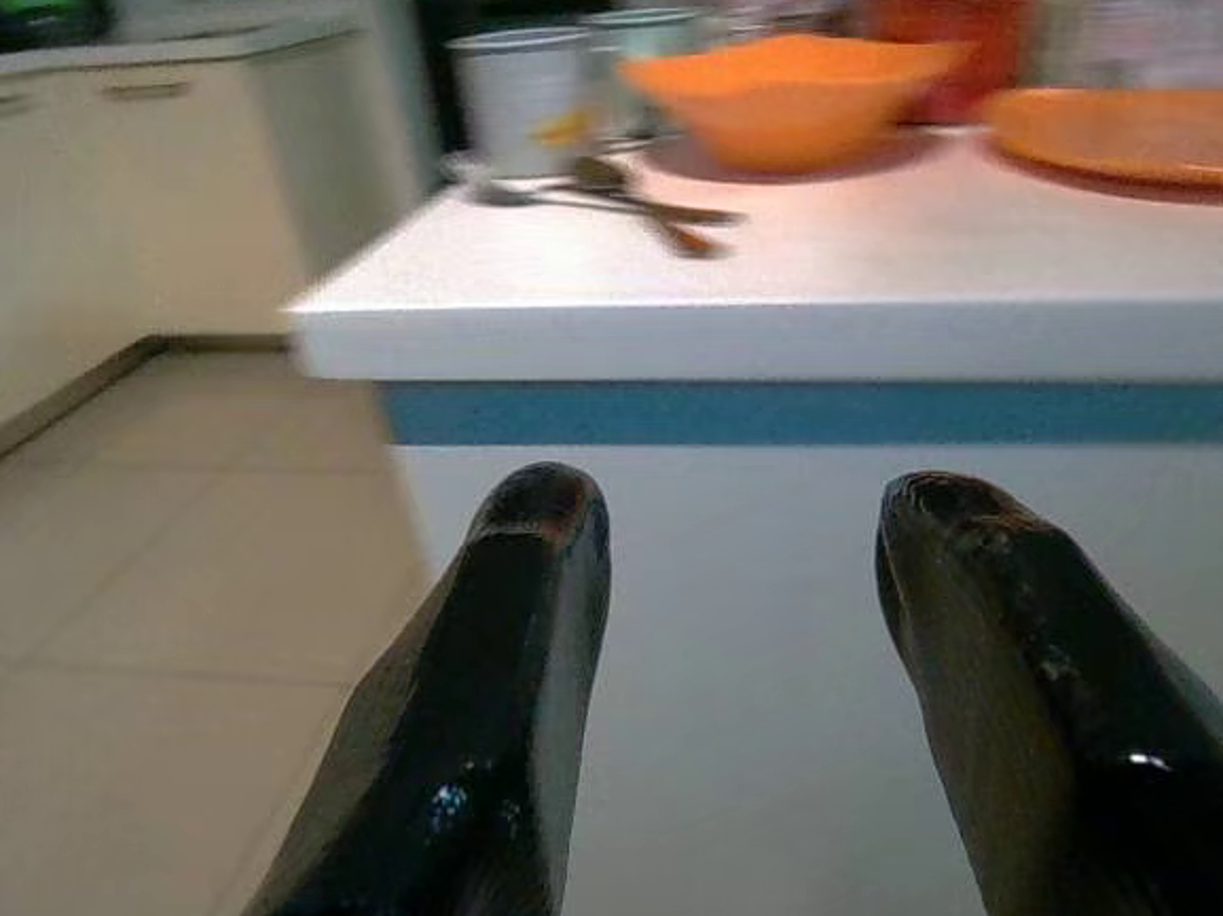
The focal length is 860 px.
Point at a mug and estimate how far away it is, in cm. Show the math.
Location: (523, 75)
Opposite edges: (466, 107), (586, 99)
Apparent span = sqrt((586 - 466)^2 + (107 - 99)^2) = 120 px
Real span ≈ 7.2 cm
Depth = focal length * real span / apparent span = 860 * 7.2 / 120 = 51.6 cm
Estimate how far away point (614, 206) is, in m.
0.45
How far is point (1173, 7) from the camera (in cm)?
53.3
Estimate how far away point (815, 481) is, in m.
0.38
